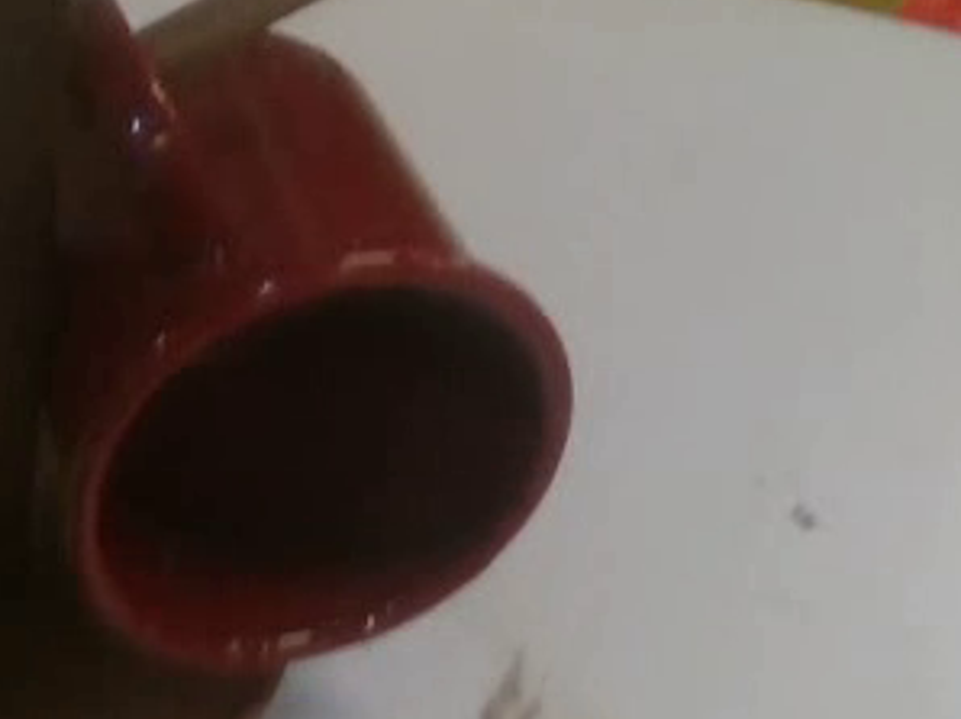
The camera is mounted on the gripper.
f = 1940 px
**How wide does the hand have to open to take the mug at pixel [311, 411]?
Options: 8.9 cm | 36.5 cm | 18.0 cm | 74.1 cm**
8.9 cm

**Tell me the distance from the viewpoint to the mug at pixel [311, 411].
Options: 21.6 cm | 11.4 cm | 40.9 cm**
40.9 cm

